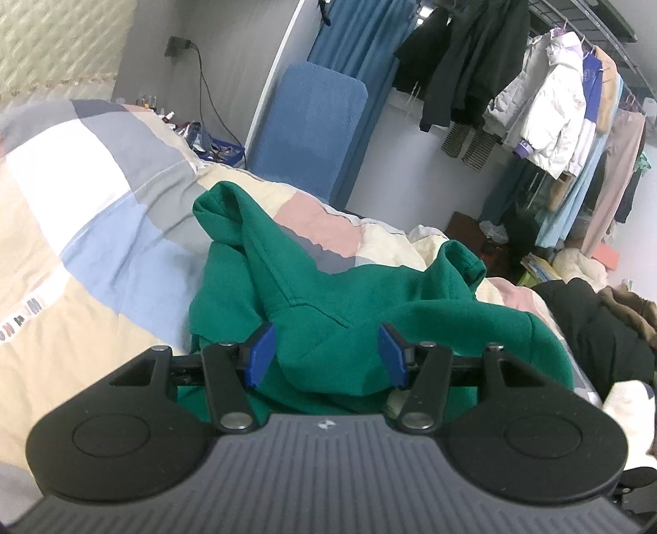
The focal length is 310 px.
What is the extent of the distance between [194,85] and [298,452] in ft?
4.677

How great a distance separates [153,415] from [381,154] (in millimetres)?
2154

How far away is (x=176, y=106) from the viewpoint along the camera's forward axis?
1.125 m

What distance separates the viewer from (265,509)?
0.117 ft

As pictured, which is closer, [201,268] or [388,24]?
[201,268]

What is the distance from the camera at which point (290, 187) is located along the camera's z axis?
71.4 cm

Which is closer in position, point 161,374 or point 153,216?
point 161,374

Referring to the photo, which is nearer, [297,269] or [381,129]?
[297,269]

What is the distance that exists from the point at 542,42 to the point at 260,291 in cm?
170.9

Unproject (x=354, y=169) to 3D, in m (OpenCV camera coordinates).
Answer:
(0.181, -0.611, 2.011)

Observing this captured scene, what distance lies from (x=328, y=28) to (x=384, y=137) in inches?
33.61

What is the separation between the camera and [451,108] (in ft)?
3.374

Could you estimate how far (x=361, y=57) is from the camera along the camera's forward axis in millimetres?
1642

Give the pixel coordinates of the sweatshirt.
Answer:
(329, 296)

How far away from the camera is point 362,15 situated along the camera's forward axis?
58.82 inches

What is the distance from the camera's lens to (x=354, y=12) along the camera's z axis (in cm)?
148.4

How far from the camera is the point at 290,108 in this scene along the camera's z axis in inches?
45.54

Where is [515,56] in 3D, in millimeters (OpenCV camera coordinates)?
(732, -790, 820)
